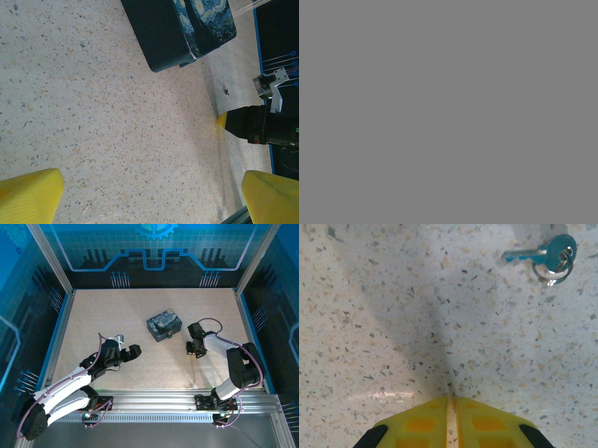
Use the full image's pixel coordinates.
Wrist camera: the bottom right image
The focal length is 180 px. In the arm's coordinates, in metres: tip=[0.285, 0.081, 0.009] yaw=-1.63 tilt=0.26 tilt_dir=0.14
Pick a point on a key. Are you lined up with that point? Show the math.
Key: pixel (542, 254)
Going straight down, the gripper lands at: (451, 404)
Error right in the image ≈ 0.038 m
Error up in the image ≈ 0.071 m
Image right, in the arm's axes = (cos(yaw), sin(yaw)) = (cos(-1.63), sin(-1.63)) = (-0.059, -0.998)
Image up, in the arm's axes = (-sin(yaw), cos(yaw)) = (0.998, -0.059)
Move = error right × image right + error up × image up = 0.038 × (-0.059, -0.998) + 0.071 × (0.998, -0.059) = (0.069, -0.042) m
New position = tip + move = (0.285, 0.081) + (0.069, -0.042) = (0.354, 0.039) m
Length of the move = √(0.069² + (-0.042)²) = 0.081 m
Lined up (within 0.02 m)? 0.081 ≥ 0.02, so no
